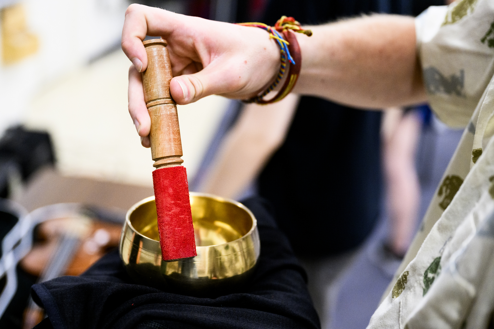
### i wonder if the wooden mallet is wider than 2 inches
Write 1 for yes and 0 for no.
0

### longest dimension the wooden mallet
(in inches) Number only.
6.6

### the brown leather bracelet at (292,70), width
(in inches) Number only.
0.4

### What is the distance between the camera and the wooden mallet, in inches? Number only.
19.5

